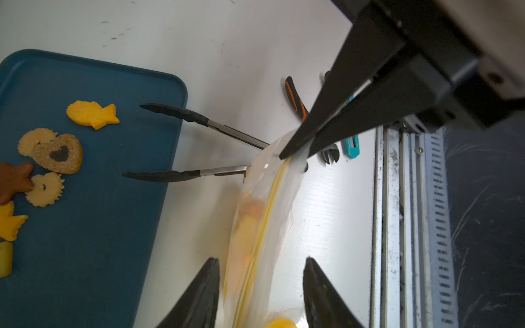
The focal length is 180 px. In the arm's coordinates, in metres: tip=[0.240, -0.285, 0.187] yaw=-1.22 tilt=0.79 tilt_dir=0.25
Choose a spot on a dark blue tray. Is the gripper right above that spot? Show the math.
Dark blue tray: at (99, 227)
Spot straight below the gripper: (249, 242)
Offset right in the image ≈ -0.194 m
Offset up in the image ≈ 0.019 m
Image right, in the arm's axes = (cos(yaw), sin(yaw)) = (cos(-1.22), sin(-1.22)) = (0.344, -0.939)
Image up, in the arm's axes = (-sin(yaw), cos(yaw)) = (0.939, 0.344)
Move = offset right × image right + offset up × image up = -0.194 × (0.344, -0.939) + 0.019 × (0.939, 0.344) = (-0.049, 0.189) m
Goal = tip + move = (0.240, -0.285) + (-0.049, 0.189) = (0.191, -0.096) m
Length of the move = √((-0.049)² + 0.189²) = 0.195 m
Lined up (within 0.02 m)? 0.195 ≥ 0.02, so no
